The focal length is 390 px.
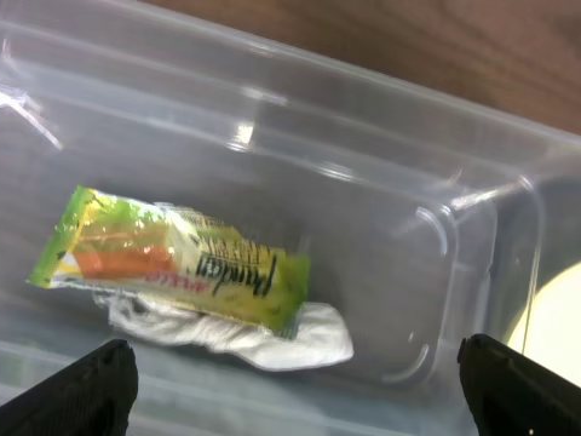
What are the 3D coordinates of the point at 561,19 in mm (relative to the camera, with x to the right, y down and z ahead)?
(190, -139, 271)

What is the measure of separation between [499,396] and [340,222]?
6.44 inches

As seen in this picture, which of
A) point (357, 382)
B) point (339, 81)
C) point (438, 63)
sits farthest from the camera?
point (438, 63)

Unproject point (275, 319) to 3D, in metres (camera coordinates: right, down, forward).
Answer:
(-0.007, 0.049, 0.191)

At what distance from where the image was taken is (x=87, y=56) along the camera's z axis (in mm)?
183

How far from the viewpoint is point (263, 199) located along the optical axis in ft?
0.761

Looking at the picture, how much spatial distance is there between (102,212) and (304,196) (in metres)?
0.111

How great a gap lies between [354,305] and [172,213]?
11.4 cm

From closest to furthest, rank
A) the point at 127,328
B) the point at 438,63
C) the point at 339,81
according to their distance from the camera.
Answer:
the point at 339,81
the point at 127,328
the point at 438,63

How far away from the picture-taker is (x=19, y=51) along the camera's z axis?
0.645 ft

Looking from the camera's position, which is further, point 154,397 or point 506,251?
point 506,251

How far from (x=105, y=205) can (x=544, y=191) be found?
21.1 cm

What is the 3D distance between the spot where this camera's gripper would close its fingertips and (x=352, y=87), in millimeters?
102

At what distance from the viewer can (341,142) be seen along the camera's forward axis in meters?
0.215

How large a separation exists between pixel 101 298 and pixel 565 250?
212 mm

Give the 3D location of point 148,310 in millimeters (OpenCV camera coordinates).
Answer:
(-70, 46, 194)

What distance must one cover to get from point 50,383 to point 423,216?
0.210 metres

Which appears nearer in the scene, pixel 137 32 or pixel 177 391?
pixel 137 32

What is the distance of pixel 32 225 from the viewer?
0.218 m

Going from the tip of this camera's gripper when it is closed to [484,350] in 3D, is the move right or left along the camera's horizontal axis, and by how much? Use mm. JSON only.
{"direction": "right", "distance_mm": 41}

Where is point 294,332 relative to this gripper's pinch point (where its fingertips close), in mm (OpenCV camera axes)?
(2, 22, 96)

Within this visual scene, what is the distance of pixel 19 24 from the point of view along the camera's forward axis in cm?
16.8

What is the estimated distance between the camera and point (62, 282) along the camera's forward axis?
0.194 metres

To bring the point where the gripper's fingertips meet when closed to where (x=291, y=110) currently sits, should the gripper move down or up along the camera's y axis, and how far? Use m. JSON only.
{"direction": "up", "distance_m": 0.084}

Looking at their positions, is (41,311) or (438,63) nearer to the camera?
(41,311)

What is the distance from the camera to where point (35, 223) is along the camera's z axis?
0.717 ft

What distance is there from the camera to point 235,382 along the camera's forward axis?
0.214 m
